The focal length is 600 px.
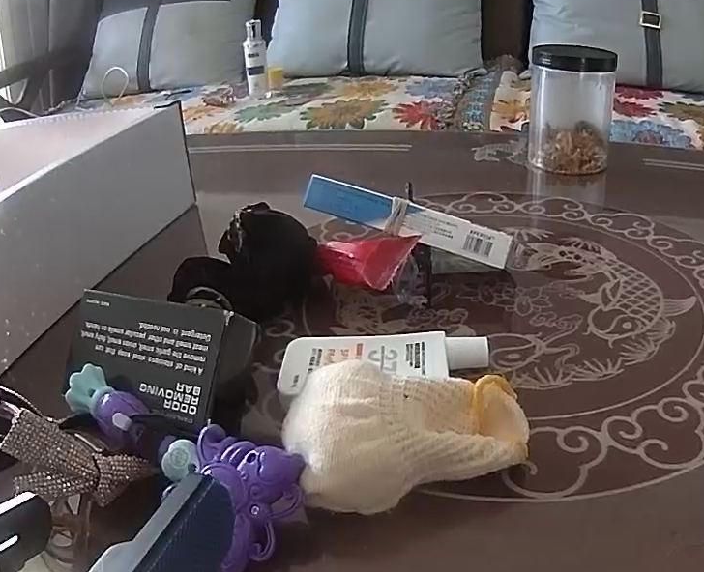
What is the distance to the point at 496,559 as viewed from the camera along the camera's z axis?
208 millimetres

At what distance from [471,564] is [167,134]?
1.435 ft

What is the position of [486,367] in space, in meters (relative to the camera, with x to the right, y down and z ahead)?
(0.071, 0.044, 0.309)

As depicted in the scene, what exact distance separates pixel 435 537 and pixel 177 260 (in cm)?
32.1

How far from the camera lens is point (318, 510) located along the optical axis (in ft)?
0.791

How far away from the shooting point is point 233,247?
15.51 inches

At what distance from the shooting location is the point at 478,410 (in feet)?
0.807

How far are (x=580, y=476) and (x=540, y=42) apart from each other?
1240 mm

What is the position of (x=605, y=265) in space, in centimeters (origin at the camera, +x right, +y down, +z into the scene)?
(17.6, -1.5, 38.8)

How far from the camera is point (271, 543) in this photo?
212 millimetres

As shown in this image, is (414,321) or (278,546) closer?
(278,546)

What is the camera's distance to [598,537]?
8.16 inches

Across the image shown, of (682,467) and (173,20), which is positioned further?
(173,20)

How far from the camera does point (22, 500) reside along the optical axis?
15.3 centimetres

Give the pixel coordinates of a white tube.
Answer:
(372, 361)

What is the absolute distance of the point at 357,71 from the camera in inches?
53.23

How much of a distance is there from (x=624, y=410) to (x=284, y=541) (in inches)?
6.80

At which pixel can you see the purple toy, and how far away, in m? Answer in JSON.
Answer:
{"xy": [247, 497], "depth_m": 0.218}

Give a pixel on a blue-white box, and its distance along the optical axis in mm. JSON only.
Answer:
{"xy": [411, 221], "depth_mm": 375}

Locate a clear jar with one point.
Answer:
(571, 110)

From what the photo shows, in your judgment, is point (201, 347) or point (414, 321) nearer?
point (201, 347)
